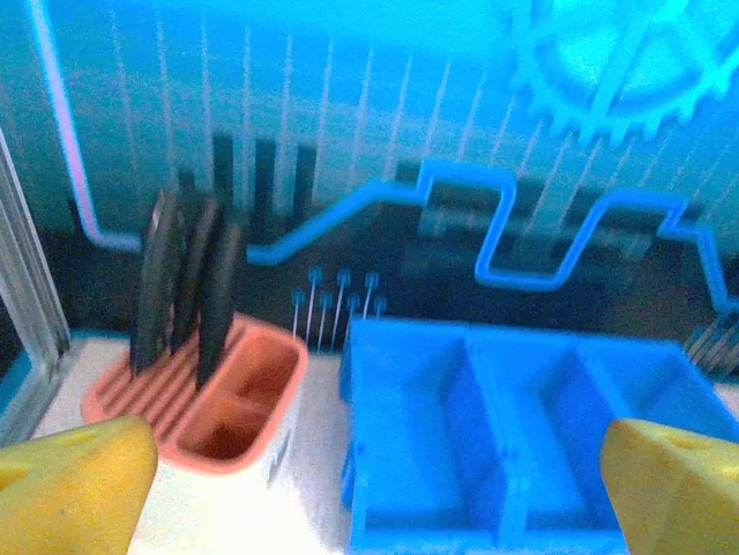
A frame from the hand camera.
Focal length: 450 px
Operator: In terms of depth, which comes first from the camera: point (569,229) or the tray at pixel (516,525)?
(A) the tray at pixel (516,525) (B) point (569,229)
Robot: A
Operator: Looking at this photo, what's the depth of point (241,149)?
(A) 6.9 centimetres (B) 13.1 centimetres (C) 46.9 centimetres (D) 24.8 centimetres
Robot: C
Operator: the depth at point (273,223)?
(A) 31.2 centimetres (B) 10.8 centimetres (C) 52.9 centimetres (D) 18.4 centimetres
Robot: C
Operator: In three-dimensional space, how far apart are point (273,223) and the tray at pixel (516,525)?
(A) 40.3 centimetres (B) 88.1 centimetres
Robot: A
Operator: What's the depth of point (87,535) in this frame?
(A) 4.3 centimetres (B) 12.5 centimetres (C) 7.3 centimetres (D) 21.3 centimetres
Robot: C
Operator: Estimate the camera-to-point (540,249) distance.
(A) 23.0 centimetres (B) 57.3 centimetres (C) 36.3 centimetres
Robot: B
